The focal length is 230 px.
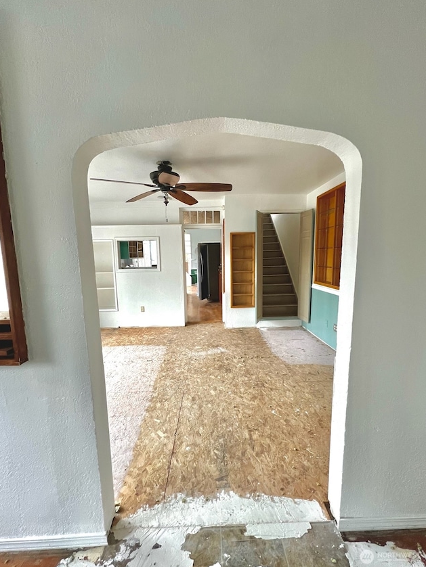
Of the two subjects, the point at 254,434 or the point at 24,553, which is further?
the point at 254,434

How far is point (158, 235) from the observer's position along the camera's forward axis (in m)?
4.46

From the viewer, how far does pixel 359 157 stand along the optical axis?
0.94 metres

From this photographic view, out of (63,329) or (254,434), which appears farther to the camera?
(254,434)

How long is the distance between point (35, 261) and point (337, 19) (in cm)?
154

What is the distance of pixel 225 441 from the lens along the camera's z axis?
5.66ft

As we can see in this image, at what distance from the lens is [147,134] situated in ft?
3.18

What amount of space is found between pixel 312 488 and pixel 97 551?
3.92 feet

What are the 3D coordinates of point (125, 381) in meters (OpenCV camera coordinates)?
(-1.01, 1.14, 2.61)

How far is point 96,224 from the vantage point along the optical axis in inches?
179

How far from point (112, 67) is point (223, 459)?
2.23 meters

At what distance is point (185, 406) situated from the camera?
214 centimetres

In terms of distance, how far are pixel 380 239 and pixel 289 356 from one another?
2.51 meters

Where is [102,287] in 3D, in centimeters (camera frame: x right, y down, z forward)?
(-228, 8, 469)

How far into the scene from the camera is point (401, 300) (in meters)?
1.01

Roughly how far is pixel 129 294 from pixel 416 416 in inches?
177

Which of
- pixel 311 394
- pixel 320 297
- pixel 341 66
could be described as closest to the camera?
pixel 341 66

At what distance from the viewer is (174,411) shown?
2079mm

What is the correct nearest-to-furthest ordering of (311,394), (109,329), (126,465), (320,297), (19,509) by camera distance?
1. (19,509)
2. (126,465)
3. (311,394)
4. (320,297)
5. (109,329)

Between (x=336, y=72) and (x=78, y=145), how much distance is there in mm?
1064

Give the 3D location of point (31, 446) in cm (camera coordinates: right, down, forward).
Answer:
(-83, 75, 104)

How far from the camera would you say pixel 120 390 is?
2.45m
